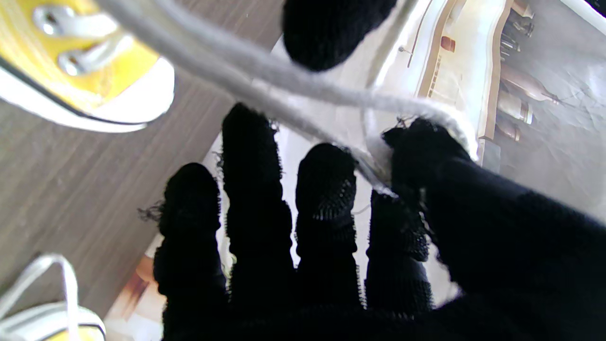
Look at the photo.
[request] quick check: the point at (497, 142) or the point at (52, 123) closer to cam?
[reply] the point at (52, 123)
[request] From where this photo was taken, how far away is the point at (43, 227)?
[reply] 17.9 cm
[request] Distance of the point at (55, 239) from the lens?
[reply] 19.7 cm
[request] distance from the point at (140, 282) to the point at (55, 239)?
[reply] 25.3 cm
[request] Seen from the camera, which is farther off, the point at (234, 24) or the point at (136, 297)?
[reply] the point at (136, 297)
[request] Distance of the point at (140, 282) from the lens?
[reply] 40.9 cm
